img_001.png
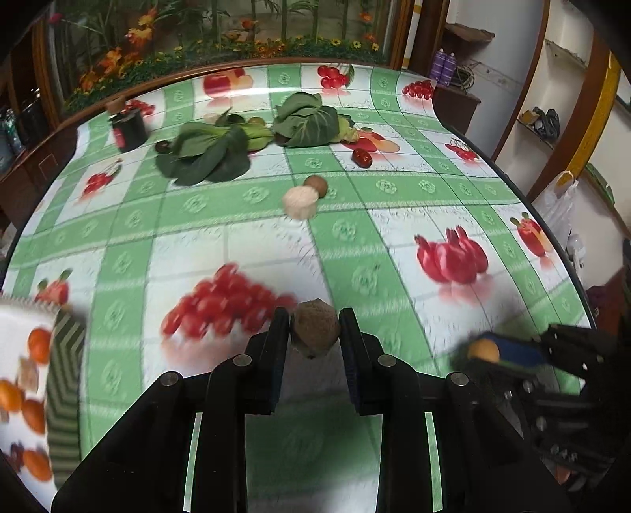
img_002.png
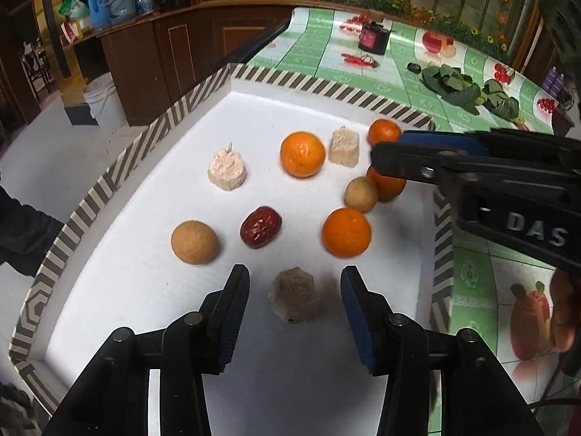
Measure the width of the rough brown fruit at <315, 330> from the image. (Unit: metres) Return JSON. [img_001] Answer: {"answer_m": 0.023}
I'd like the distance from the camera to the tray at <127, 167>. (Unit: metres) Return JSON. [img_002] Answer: {"answer_m": 0.149}
